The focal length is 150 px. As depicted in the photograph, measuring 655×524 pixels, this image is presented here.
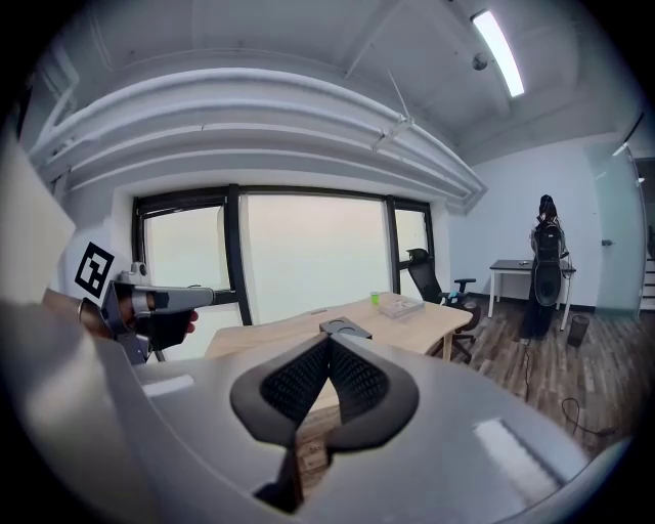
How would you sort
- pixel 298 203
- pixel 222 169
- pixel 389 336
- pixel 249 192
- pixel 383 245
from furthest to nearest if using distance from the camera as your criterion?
pixel 383 245 > pixel 298 203 > pixel 249 192 > pixel 222 169 > pixel 389 336

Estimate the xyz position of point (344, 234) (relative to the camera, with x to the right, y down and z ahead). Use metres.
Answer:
(0.154, -0.258, 1.633)

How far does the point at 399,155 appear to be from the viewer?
121.4 cm

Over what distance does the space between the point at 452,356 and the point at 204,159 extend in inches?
108.72

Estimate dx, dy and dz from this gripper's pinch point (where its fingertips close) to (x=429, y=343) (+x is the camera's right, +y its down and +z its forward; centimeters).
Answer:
(44.6, 32.0, 45.9)

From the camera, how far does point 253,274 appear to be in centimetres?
126.7

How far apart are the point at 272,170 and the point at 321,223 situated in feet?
2.270

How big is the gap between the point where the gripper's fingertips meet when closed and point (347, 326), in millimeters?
669

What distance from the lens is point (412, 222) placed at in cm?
207.8

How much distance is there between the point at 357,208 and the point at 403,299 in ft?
3.656

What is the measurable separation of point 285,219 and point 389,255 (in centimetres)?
131.4

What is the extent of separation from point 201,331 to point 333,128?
6.168 feet

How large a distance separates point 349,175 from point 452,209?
2.088 m

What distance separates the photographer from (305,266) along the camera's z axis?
1.461 m

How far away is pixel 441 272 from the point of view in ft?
6.932

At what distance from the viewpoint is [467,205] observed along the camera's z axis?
7.614ft

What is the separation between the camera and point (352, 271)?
5.527 feet

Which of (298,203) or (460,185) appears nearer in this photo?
(298,203)

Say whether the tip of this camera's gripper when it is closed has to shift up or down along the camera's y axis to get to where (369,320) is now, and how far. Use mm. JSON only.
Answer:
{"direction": "down", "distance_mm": 321}

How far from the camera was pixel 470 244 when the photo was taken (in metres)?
2.355

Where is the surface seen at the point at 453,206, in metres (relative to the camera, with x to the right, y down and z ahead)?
(2.114, -0.902, 2.151)

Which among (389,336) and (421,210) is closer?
(389,336)

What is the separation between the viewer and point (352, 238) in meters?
1.676

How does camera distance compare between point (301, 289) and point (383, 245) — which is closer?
point (301, 289)

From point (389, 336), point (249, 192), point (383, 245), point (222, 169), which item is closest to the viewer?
point (389, 336)

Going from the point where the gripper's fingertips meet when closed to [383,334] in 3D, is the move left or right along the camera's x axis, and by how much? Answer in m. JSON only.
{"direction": "right", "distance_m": 0.275}

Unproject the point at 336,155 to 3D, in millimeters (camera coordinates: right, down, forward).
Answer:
(53, -897, 1187)
